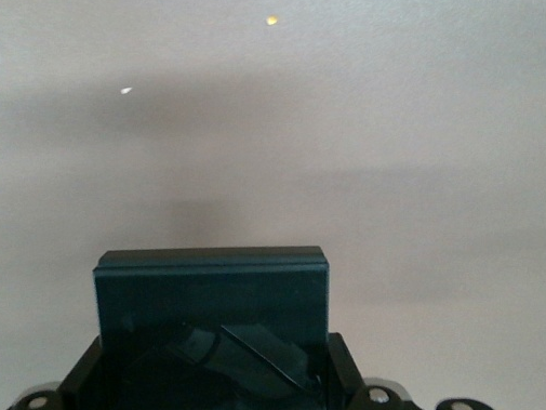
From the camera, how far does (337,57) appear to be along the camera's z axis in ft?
0.694

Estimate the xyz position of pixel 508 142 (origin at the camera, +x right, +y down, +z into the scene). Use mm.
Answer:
(126, -34, 230)

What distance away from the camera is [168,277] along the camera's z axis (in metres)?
0.121

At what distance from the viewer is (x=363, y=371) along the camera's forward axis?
281 millimetres

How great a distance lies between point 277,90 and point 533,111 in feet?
0.441

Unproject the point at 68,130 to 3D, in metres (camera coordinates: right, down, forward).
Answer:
(-0.111, -0.041, 0.220)

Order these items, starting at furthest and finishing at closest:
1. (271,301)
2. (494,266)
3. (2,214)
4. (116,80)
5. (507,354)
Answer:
1. (507,354)
2. (494,266)
3. (2,214)
4. (116,80)
5. (271,301)

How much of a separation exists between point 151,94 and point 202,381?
0.483 feet

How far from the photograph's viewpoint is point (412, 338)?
27.2cm

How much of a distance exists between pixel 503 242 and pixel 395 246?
0.204 feet

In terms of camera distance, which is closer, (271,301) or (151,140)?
(271,301)

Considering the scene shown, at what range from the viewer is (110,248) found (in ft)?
0.803

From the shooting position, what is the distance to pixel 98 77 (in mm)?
210

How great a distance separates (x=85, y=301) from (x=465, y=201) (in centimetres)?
23.5

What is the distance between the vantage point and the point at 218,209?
0.782ft

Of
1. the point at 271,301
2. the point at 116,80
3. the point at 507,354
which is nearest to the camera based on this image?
the point at 271,301

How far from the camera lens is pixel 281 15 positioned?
0.668ft

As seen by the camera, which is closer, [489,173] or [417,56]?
[417,56]

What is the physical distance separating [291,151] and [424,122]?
0.072 m

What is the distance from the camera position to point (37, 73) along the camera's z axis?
8.20 inches

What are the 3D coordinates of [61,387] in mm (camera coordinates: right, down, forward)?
(-60, 52, 115)
